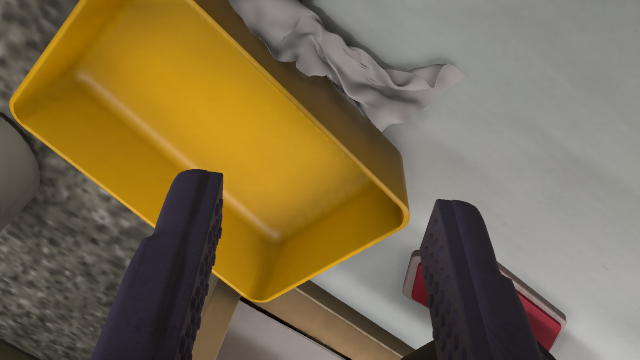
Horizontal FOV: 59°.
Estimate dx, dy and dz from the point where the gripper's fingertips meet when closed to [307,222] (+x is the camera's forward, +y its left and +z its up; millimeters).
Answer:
(107, 7, -10)

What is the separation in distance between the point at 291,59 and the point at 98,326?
9.28 inches

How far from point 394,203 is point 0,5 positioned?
0.531 feet

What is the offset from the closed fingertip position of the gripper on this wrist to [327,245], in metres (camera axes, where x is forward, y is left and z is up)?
(0.086, -0.001, -0.018)

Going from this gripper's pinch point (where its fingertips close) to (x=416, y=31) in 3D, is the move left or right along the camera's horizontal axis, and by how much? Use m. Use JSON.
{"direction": "right", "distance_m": 0.030}

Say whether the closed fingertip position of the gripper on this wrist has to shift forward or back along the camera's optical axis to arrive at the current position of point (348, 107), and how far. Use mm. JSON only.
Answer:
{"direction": "forward", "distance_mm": 64}

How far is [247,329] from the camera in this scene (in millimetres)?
284

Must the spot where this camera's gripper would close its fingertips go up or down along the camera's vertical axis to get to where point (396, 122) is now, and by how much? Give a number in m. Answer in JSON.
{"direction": "up", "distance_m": 0.027}

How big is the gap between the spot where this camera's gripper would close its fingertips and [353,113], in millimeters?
72

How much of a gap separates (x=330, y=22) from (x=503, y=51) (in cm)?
5.7

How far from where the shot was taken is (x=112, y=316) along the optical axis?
89mm

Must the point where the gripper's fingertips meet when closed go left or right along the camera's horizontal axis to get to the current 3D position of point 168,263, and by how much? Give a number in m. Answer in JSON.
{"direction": "left", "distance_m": 0.028}

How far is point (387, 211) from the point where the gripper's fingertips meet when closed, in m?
0.07

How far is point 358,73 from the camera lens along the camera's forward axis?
0.19 metres

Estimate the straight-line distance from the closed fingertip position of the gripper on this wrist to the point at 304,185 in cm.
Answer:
9.8

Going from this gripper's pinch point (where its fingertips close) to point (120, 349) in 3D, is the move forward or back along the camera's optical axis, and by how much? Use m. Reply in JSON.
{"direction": "back", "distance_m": 0.046}

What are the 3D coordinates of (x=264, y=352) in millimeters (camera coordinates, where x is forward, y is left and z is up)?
(293, 29, -90)

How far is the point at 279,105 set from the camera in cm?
20.7

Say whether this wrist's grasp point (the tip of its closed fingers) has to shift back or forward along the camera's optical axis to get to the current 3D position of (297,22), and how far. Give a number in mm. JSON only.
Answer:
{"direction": "forward", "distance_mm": 47}

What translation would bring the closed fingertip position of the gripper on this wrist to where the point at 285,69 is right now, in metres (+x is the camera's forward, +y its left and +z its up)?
(0.043, 0.012, 0.042)
